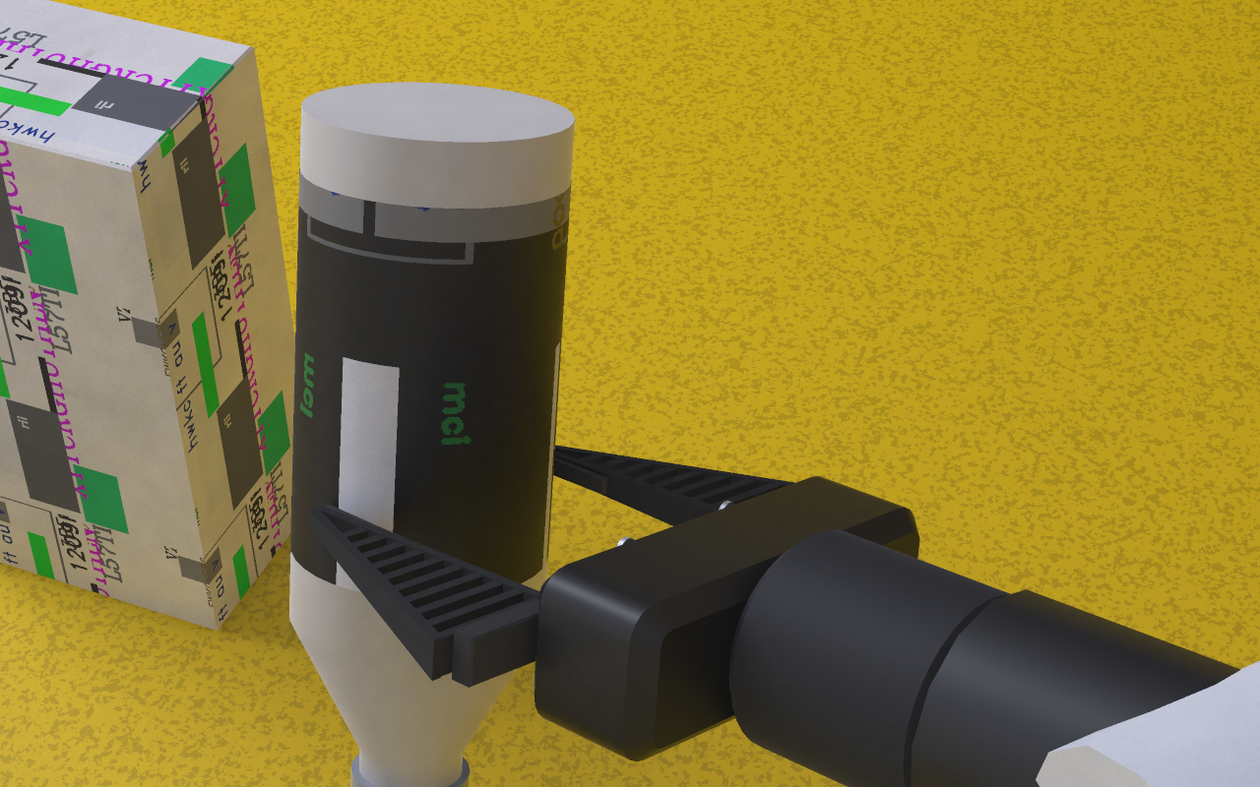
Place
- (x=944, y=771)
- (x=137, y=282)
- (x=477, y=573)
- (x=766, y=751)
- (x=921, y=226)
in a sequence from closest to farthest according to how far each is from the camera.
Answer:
(x=944, y=771)
(x=477, y=573)
(x=137, y=282)
(x=766, y=751)
(x=921, y=226)

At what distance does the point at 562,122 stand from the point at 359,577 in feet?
0.38

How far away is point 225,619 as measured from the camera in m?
0.73

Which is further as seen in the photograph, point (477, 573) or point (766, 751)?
point (766, 751)

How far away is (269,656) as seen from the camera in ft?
2.35

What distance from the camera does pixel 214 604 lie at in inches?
28.21

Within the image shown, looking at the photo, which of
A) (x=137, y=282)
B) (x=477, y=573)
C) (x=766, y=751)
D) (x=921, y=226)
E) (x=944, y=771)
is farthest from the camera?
(x=921, y=226)

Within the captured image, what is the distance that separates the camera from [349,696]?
0.57m

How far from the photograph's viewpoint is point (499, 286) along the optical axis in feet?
1.76

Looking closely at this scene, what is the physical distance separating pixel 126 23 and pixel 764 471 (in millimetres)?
250

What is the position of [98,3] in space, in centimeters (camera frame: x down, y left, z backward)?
(-16.3, 22.2, -99.9)

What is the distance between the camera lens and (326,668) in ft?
1.88

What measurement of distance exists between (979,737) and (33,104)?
32.4 cm

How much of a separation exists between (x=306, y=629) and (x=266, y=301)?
0.16 m

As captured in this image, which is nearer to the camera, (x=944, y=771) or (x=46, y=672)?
(x=944, y=771)

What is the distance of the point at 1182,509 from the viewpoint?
2.487ft

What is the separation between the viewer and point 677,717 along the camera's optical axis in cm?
48.4

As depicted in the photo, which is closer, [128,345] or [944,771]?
[944,771]

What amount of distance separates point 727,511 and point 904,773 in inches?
3.32

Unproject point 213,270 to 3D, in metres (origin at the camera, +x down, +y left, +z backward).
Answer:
(-0.034, 0.116, -0.665)

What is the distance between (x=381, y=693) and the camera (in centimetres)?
56.9

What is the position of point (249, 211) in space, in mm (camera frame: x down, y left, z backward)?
(-52, 108, -676)

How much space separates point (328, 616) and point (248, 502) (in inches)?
6.48
